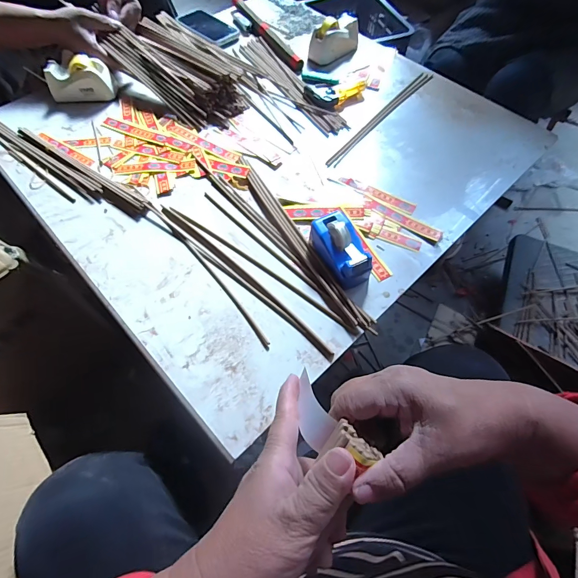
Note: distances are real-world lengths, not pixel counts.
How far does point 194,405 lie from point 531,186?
49.19 inches

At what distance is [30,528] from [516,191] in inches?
54.79

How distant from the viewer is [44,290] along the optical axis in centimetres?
65.9

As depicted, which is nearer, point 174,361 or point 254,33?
point 174,361

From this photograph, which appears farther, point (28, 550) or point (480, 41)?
point (480, 41)

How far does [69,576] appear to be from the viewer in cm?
33.4

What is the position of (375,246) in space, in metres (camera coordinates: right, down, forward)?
(0.131, -0.064, 0.527)

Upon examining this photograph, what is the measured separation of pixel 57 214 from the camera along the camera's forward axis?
55.6 centimetres

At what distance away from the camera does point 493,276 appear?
993 mm

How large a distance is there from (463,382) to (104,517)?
1.272ft

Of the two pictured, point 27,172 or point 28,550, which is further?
point 27,172

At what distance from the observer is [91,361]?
2.467 ft

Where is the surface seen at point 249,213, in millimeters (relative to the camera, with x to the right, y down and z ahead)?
(-63, -120, 553)

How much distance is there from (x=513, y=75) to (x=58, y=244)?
900 mm

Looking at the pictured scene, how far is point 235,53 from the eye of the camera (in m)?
0.769

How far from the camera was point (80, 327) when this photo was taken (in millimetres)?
726

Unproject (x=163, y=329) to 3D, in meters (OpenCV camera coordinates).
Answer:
(-0.167, 0.054, 0.461)

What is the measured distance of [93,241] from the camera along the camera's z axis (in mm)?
529

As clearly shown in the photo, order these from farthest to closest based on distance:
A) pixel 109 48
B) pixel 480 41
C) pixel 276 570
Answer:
pixel 480 41
pixel 109 48
pixel 276 570

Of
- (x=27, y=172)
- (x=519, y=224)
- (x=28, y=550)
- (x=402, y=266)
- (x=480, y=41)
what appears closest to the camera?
(x=28, y=550)

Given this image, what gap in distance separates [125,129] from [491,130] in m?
0.681

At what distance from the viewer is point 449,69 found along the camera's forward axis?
752 millimetres

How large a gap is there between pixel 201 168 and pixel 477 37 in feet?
2.194
